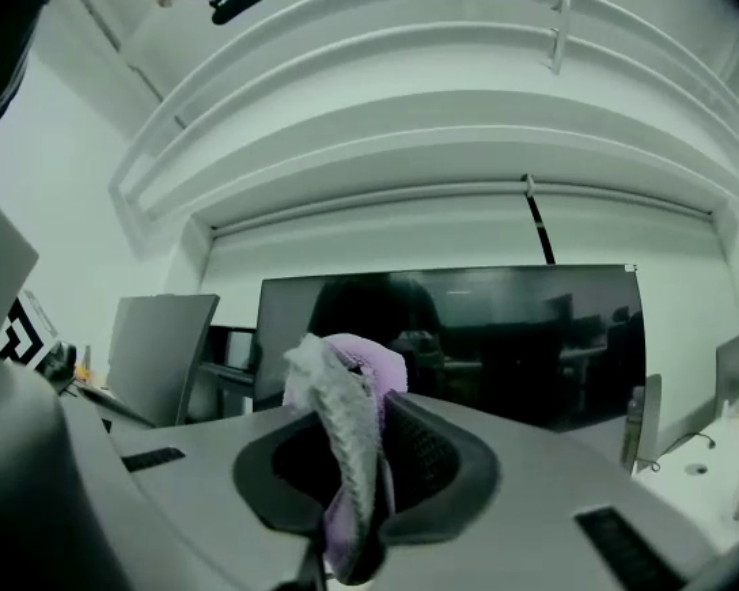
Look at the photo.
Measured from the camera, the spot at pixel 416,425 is 82 mm away.
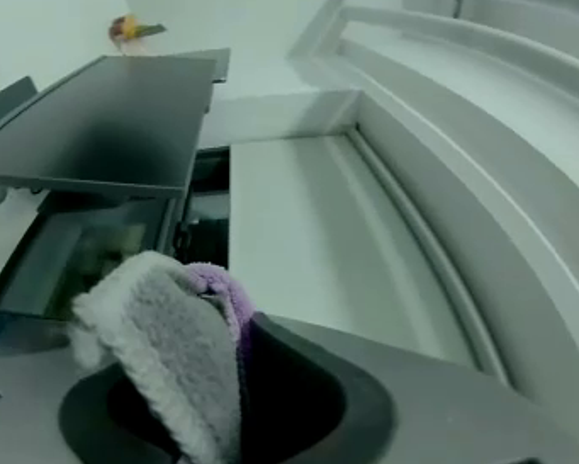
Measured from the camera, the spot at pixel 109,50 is 694 mm away.
